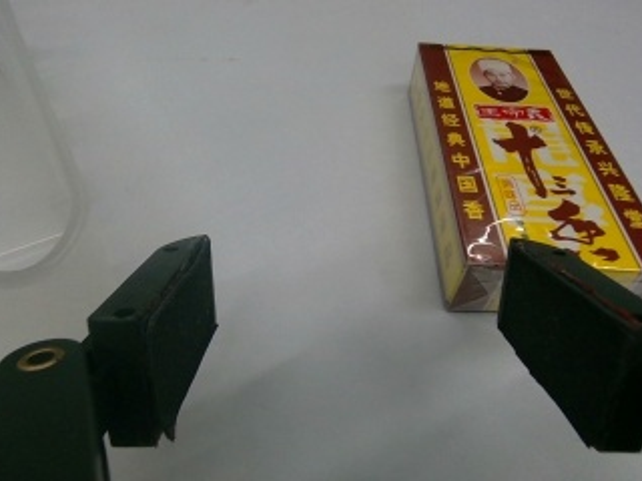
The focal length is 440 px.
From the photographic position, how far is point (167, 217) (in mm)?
153

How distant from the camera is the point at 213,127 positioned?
0.185 meters

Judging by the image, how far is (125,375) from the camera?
2.52 inches

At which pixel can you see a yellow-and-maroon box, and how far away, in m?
[532,167], 0.139 m

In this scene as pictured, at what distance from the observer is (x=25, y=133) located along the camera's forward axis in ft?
0.586

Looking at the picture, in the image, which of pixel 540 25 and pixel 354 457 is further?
pixel 540 25

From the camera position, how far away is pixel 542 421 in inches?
4.51

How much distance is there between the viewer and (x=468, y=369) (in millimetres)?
123

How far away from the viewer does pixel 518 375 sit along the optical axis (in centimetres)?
12.2

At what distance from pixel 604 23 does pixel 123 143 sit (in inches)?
11.06

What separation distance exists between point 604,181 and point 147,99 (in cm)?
18.3

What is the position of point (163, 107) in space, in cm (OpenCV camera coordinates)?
(-7.0, -5.9, 19.3)

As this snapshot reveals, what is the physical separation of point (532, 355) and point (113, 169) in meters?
0.154

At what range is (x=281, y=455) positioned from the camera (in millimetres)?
107

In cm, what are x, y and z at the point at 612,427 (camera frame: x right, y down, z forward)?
(4.6, 2.9, 6.8)

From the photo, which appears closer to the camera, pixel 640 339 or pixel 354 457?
pixel 640 339

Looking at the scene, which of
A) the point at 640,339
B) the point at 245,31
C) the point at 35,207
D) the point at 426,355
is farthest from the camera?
the point at 245,31

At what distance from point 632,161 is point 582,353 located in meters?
0.148
